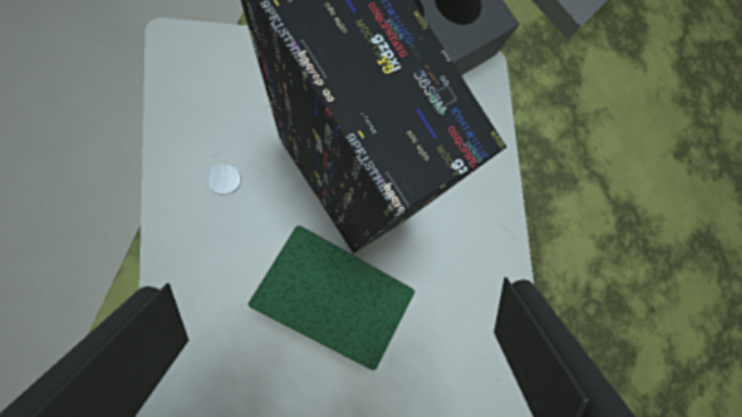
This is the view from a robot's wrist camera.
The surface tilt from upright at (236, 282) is 90°.
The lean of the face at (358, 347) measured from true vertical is 90°.
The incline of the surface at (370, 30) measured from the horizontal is 0°.
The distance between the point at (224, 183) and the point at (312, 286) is 4.3 inches.
